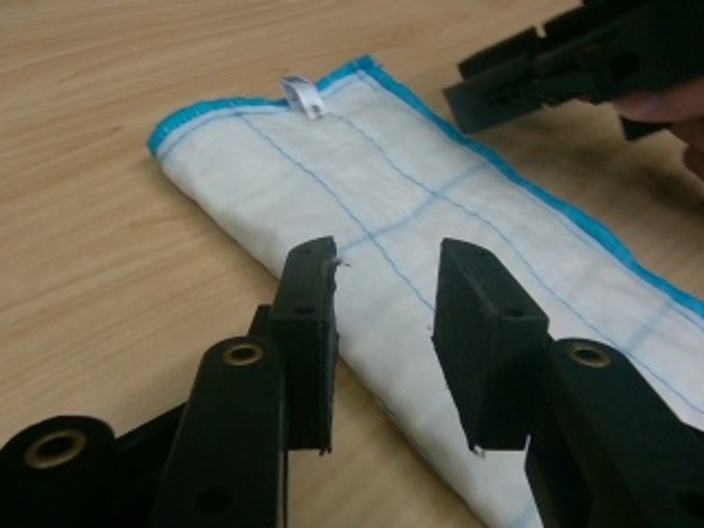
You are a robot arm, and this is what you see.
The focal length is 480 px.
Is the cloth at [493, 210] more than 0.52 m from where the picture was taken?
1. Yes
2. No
2
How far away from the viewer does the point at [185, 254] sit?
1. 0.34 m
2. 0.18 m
2
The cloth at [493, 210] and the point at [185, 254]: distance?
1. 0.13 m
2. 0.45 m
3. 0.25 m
1
